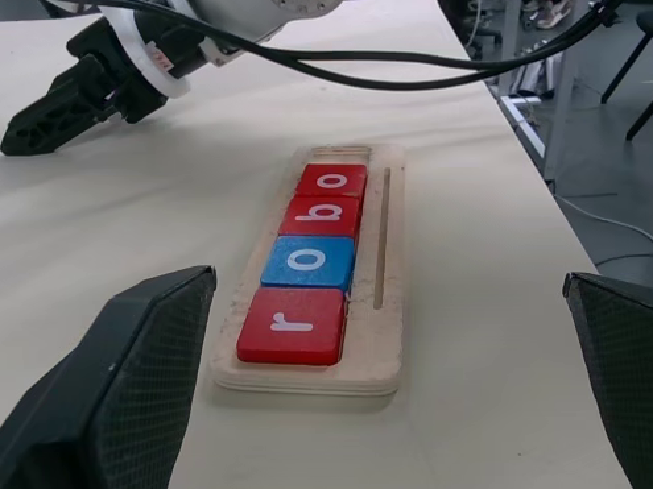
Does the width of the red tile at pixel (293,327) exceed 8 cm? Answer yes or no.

No

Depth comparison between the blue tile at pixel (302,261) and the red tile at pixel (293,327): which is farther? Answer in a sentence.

The blue tile sits farther back.

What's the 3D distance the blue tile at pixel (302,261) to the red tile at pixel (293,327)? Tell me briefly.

Straight line: 3.5 cm.

